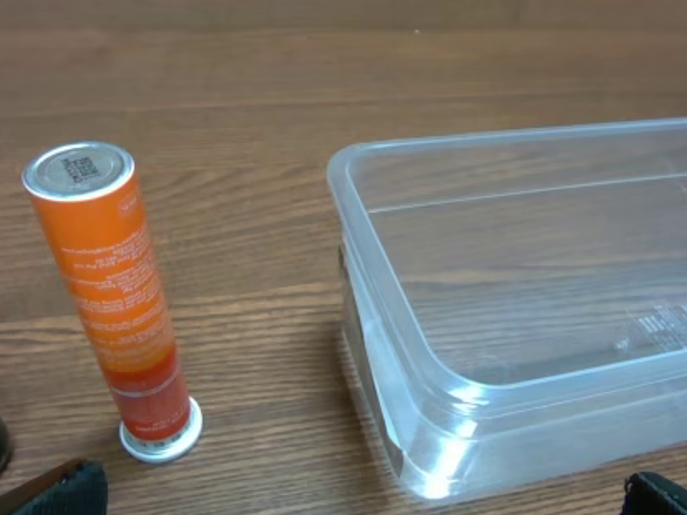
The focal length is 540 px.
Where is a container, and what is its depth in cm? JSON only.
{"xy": [601, 308], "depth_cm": 31.6}
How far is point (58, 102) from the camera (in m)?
0.416
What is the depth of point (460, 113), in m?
0.462
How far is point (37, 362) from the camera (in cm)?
25.5
